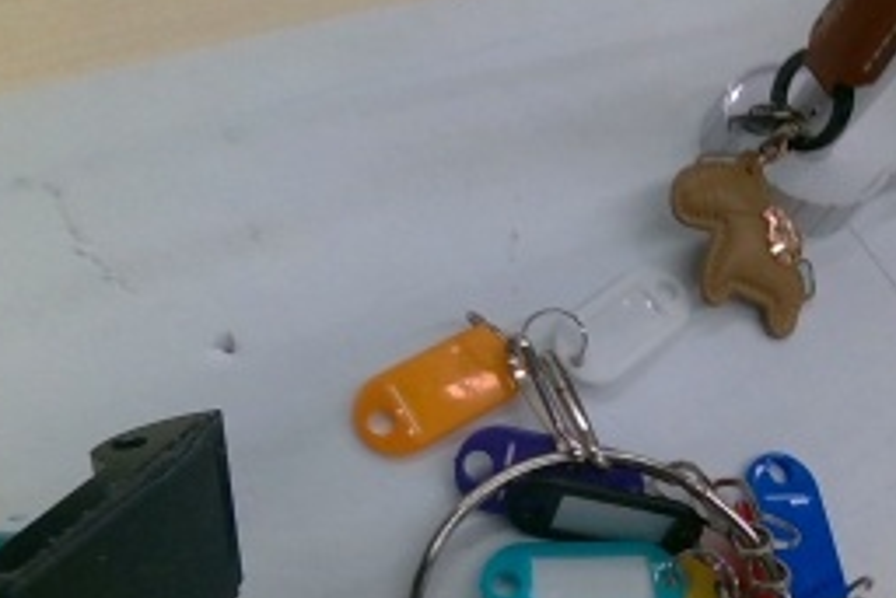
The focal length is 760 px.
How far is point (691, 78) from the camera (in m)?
0.257
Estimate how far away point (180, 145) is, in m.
0.206
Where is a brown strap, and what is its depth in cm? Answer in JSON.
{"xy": [859, 47], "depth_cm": 18.5}
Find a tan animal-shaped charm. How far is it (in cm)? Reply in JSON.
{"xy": [754, 271], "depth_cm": 21.9}
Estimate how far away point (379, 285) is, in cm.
20.3
